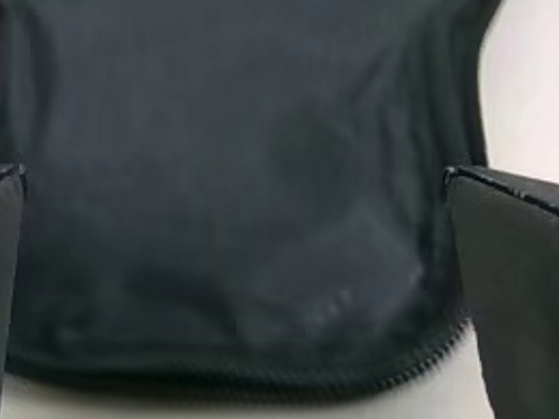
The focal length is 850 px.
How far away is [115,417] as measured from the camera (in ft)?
0.508

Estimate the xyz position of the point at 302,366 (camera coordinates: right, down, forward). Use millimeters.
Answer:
(4, 28, 158)

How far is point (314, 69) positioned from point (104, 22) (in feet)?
0.177

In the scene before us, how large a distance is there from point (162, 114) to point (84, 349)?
0.060m

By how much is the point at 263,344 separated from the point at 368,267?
27mm

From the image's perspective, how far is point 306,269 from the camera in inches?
6.73

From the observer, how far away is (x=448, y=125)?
19.6 centimetres

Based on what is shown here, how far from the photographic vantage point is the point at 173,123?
192 millimetres

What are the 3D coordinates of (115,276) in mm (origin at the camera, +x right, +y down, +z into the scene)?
(-32, 13, 166)

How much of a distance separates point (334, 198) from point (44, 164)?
0.062 meters

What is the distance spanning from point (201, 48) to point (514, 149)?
79 millimetres

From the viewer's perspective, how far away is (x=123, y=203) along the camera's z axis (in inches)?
6.95

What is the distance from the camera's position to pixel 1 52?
196mm

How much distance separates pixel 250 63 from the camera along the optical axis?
207 mm

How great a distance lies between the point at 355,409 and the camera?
160 mm

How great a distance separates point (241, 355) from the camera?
0.520 ft

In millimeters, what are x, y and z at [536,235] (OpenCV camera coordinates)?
(25, 2, 87)

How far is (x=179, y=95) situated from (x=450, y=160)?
62mm
